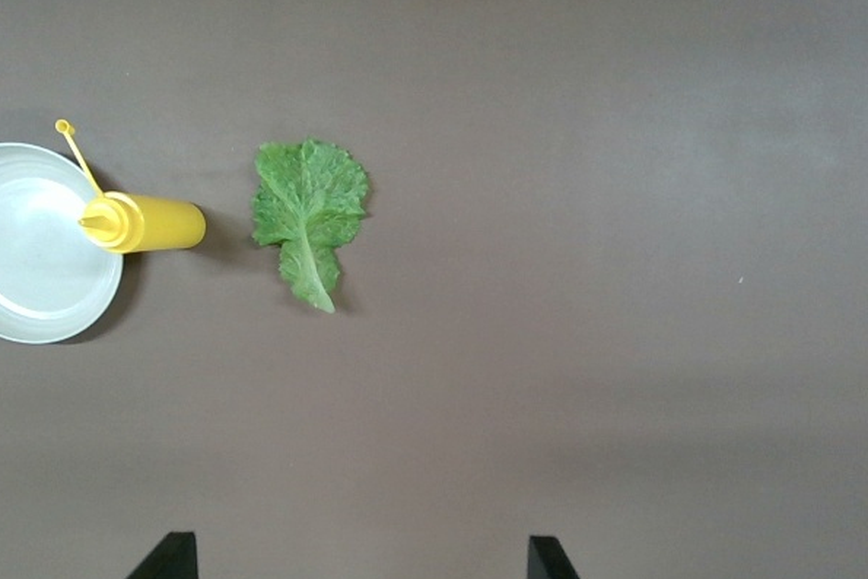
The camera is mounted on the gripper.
Where does the yellow squeeze bottle sit, left or right, with respect to the gripper? Answer: Left
How do I reposition the tool tip sideways and up or down so it's aimed at the green lettuce leaf? Answer: Left: 80mm, up: 144mm
How much farther forward along the approach axis is the green lettuce leaf than the fingertips? Answer: Approximately 408mm
So how far away from us is the yellow squeeze bottle in this picture? Answer: Approximately 432mm
quick one: wrist camera frame, up or down for the fingers to point at the yellow squeeze bottle Answer: Up
